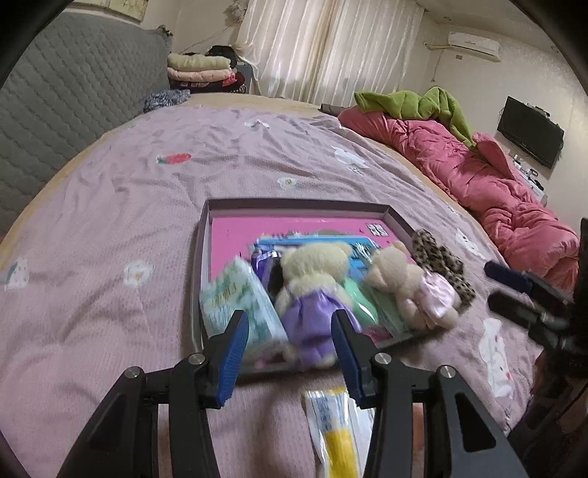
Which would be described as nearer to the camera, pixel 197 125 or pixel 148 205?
pixel 148 205

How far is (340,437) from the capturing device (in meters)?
0.13

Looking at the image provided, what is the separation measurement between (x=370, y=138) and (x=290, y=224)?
883mm

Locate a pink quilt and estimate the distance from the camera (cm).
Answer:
(477, 177), 59.8 cm

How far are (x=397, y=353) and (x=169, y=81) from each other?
6.360ft

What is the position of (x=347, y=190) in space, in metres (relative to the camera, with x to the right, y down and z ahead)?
(0.108, -0.129, 0.415)

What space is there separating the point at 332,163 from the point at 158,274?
0.45 meters

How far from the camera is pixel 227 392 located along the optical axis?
0.07 meters

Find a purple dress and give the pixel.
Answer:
[312, 291]

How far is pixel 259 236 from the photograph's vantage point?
0.28 metres

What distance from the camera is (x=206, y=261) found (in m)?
0.23

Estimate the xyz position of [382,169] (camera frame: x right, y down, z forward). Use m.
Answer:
(0.257, -0.250, 0.571)

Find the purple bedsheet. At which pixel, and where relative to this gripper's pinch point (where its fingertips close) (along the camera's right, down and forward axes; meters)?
(110, 239), offset (-0.221, -0.057, 0.080)

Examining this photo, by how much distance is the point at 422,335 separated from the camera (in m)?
0.21

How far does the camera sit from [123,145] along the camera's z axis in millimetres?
389

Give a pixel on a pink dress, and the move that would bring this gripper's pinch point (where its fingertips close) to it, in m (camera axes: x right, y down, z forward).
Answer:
(437, 295), offset (0.131, 0.000, 0.040)

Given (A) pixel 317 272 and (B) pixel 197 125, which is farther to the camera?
(B) pixel 197 125

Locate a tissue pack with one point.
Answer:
(239,305)

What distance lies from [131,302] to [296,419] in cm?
18.0

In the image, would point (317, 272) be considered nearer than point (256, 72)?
Yes

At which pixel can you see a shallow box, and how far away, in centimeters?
[206,235], 25.3 centimeters

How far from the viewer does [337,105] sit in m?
2.34

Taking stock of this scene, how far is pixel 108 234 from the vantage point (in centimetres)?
21.4
